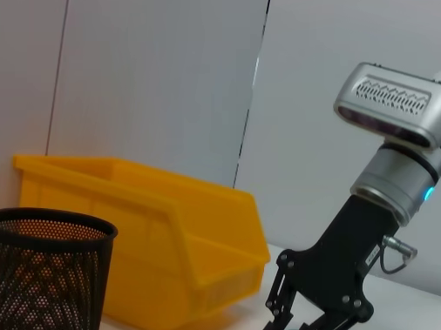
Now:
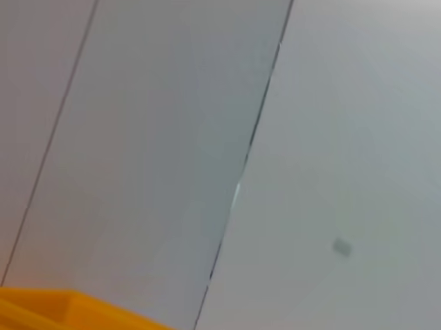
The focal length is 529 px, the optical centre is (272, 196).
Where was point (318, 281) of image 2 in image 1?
[350, 134]
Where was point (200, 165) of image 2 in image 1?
[220, 23]
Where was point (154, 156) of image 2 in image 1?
[172, 15]
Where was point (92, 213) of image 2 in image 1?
[120, 79]
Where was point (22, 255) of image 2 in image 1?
[60, 124]
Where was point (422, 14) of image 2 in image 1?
out of view
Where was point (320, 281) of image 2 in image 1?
[351, 133]
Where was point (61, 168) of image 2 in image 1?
[81, 33]
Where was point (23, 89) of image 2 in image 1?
out of view
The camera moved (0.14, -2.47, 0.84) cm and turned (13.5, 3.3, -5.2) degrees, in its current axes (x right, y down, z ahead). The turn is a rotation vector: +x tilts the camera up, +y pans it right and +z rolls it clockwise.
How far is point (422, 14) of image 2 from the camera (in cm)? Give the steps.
In image 1: out of view, so can't triangulate
Estimated depth ≈ 85.1 cm
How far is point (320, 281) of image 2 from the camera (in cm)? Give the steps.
In image 1: (351, 133)
Lens distortion: small
Without the rotation = (351, 133) rotated by (-13.5, -3.3, 5.2) degrees = (320, 264)
Disparity in y = 264 - 281 = -17 px
Pixels from centre = 264 - 196 = 68 px
Depth = (focal length · move down - pixels from centre · move ahead) / disparity = (529 · (-2.47) - 68 · 0.84) / (-17) = (-1306.63 - 57.12) / (-17) = -1363.75 / (-17) = 80.2 cm
